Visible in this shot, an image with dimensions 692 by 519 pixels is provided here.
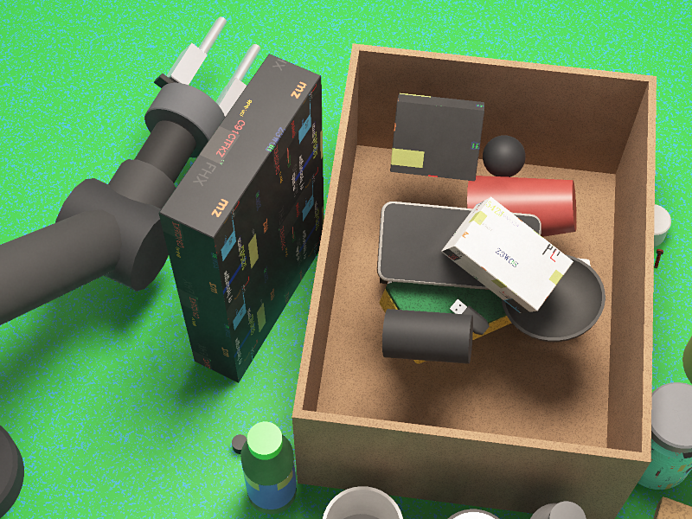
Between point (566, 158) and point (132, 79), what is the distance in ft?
1.632

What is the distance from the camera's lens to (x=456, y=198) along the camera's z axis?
53.50 inches

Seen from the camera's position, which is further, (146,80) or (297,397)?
(146,80)

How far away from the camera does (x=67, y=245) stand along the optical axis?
1118 mm

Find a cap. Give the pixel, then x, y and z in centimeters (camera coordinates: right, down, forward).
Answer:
(238, 443), at (-10.4, 17.7, 121.2)

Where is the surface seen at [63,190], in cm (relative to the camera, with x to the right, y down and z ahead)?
(-30.6, -7.5, 136.4)

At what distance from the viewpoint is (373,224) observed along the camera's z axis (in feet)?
4.405

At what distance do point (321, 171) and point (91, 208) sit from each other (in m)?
0.222

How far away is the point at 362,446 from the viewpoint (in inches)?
43.18

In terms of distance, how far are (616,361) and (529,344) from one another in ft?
0.303

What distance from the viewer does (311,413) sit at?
105.9 centimetres

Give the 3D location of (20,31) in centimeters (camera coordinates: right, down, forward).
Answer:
(-38.1, -26.6, 147.0)

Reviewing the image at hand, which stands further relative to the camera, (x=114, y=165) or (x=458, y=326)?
(x=114, y=165)

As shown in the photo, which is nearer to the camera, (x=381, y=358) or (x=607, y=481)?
(x=607, y=481)

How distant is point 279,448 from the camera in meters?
1.082

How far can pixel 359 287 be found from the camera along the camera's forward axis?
4.284 feet

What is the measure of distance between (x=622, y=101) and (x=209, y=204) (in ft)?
1.550

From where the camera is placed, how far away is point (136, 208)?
1.202m

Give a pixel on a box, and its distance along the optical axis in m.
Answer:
(249, 216), 1.062 m
